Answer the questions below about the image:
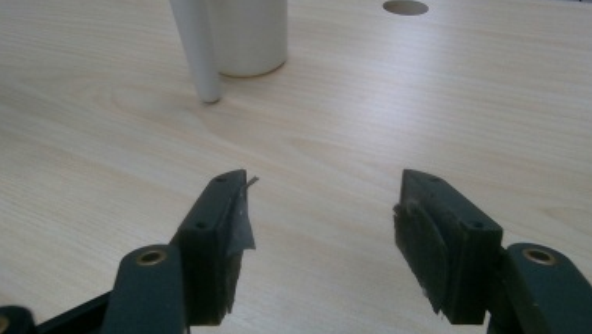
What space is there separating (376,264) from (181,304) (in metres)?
0.121

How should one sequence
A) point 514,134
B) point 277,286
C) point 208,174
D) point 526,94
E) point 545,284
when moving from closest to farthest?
point 545,284, point 277,286, point 208,174, point 514,134, point 526,94

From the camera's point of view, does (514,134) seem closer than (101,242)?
No

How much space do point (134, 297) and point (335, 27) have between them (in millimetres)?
340

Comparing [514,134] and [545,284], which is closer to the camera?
[545,284]

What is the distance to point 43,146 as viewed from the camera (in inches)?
8.78

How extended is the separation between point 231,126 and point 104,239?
105 mm

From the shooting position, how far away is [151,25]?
1.174 ft

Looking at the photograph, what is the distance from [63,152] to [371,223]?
7.78 inches

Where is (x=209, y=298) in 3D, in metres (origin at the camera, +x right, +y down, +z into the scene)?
(-0.018, 0.028, 0.071)

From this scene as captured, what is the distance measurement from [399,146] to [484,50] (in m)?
0.165

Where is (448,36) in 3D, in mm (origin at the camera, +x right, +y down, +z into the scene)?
(146, -125, 329)

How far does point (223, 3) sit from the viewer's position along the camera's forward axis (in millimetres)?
235

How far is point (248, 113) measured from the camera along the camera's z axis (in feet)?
0.801

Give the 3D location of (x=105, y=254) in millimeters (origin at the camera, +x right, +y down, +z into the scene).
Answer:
(-93, 43, 165)

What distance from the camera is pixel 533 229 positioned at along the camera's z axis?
17.0 centimetres

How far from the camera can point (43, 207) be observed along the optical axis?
18.6 cm

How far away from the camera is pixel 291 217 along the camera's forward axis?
17.9cm

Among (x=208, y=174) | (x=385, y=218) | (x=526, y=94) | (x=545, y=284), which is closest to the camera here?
(x=545, y=284)

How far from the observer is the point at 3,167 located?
0.210 m

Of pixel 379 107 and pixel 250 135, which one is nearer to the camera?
pixel 250 135

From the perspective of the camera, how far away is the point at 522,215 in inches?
6.96

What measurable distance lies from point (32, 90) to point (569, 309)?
0.347 meters
